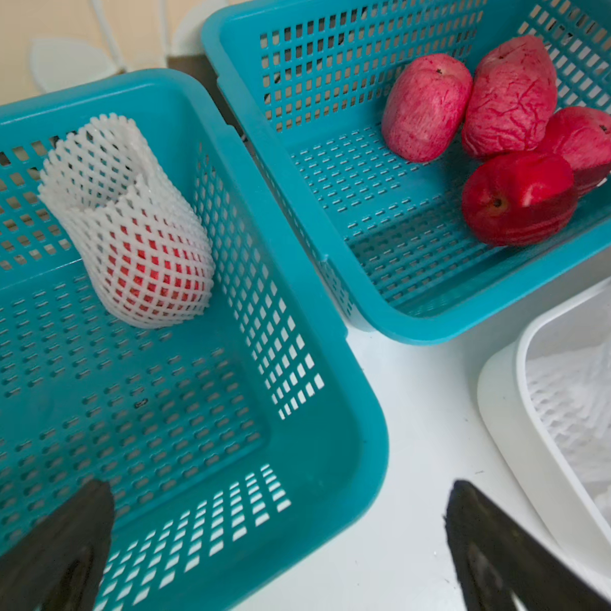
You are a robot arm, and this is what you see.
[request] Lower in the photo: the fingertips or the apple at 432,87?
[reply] The fingertips.
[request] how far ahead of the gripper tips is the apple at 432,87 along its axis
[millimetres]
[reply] 266mm.
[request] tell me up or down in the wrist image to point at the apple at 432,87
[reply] Up.
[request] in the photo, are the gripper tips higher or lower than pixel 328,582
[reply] Higher.
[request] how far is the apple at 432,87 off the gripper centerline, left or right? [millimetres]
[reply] 127mm to the right.
